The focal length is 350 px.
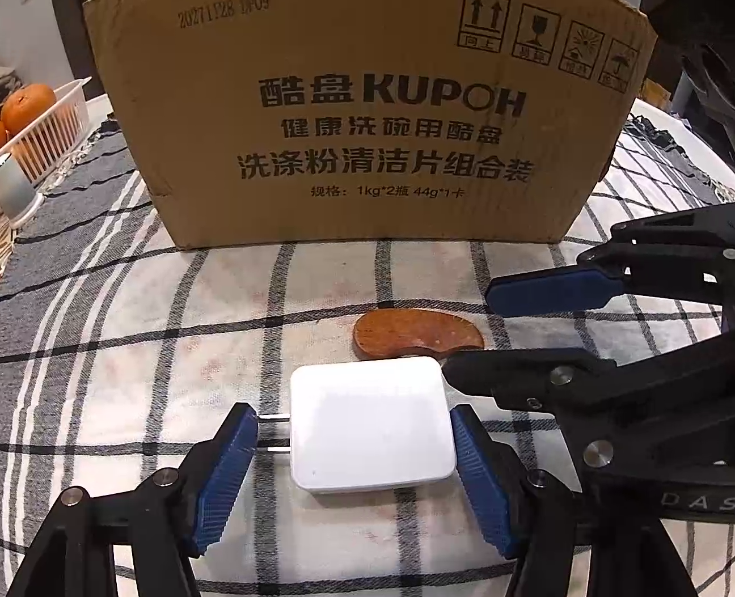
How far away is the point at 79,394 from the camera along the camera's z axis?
12.6 centimetres

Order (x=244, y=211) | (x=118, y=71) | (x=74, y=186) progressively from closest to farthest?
(x=118, y=71) → (x=244, y=211) → (x=74, y=186)

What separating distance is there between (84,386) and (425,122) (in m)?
0.201

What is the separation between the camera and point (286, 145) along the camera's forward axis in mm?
131

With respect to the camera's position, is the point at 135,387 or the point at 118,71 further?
the point at 135,387

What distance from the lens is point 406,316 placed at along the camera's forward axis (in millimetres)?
147

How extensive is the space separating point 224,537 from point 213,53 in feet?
0.580

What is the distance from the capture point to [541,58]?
0.097 meters

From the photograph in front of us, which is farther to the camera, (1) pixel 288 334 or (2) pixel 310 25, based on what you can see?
(1) pixel 288 334

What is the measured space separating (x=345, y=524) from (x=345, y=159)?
0.144 m

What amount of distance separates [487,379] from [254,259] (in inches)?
5.11

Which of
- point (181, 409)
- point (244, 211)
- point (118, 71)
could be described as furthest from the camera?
point (244, 211)

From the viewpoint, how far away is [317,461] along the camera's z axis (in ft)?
0.331

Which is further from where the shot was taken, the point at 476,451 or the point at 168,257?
the point at 168,257

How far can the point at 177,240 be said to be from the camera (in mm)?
171

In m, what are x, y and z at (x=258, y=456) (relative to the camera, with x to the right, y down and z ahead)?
(-0.042, 0.061, 0.120)

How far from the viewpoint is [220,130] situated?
0.121 m

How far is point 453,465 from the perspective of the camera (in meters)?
0.101

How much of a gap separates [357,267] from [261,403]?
0.268 feet

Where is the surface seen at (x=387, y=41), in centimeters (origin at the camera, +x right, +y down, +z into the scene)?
(0.8, -8.9, 9.6)

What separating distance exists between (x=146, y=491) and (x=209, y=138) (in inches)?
5.09

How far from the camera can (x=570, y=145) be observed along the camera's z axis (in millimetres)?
131

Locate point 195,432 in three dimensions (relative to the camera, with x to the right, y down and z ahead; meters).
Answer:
(-0.070, 0.054, 0.123)
